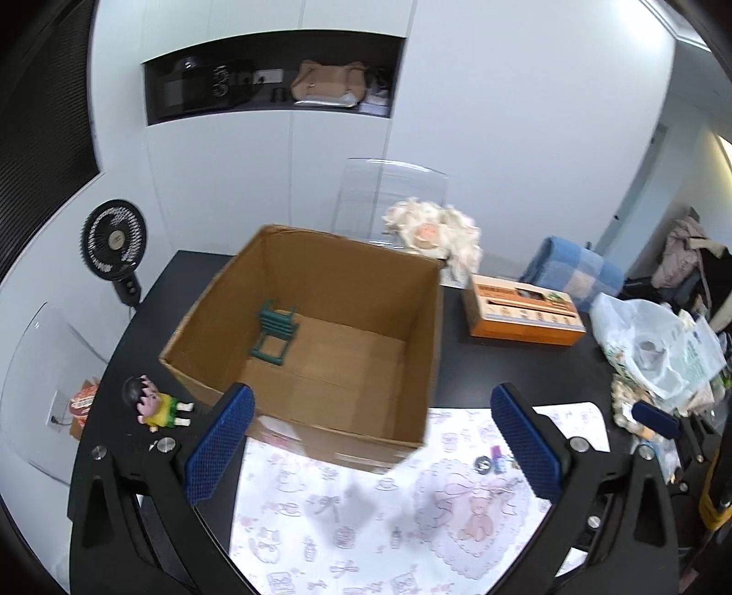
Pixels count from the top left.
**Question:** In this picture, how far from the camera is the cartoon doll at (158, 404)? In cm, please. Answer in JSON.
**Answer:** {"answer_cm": 33.6}

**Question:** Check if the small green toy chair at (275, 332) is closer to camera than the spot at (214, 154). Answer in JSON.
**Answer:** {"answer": true}

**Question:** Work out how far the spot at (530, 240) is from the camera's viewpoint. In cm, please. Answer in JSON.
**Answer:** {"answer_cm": 133.0}

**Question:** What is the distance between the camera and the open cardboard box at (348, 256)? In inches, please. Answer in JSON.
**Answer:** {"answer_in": 17.1}

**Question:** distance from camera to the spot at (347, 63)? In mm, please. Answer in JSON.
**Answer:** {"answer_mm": 966}

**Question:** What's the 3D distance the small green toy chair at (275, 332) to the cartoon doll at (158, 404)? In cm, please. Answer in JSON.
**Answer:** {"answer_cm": 25.4}

